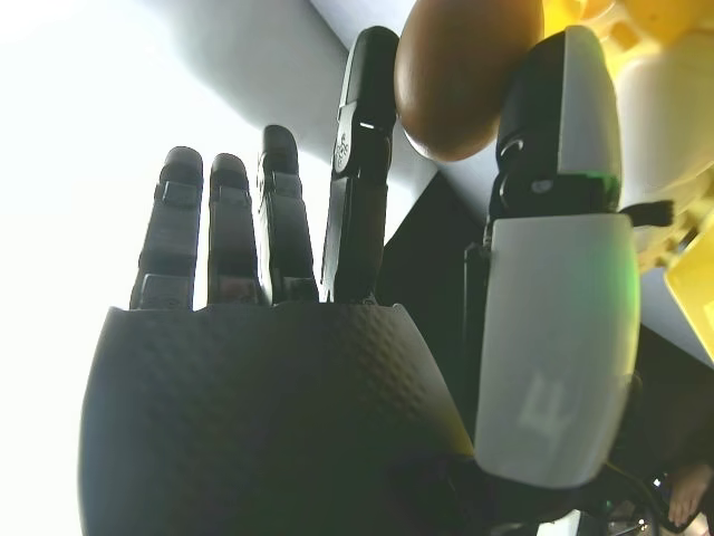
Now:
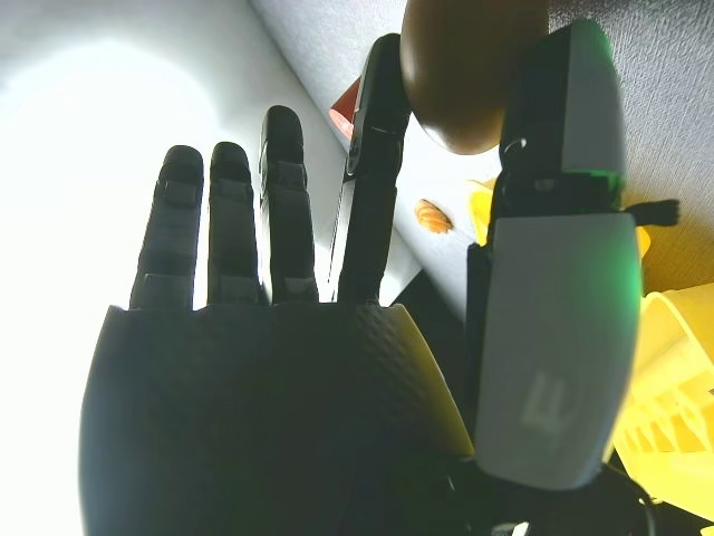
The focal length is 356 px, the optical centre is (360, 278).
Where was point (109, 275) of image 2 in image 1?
[58, 221]
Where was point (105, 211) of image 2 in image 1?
[22, 141]
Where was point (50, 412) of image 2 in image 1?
[48, 381]
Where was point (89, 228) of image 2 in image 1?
[11, 165]
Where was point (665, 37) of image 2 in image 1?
out of view
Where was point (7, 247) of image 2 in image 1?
out of view
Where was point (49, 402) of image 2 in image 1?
[43, 371]
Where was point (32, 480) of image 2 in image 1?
[56, 449]
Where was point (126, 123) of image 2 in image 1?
[3, 11]
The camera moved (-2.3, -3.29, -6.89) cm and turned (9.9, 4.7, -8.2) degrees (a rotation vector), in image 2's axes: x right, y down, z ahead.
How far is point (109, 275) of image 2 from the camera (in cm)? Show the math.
Match in image 1: (58, 221)
Lens distortion: too large to triangulate
Depth by eye ≈ 33.7 cm
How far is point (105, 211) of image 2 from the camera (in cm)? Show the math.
Match in image 1: (22, 141)
Lens distortion: too large to triangulate
Depth by eye ≈ 30.8 cm
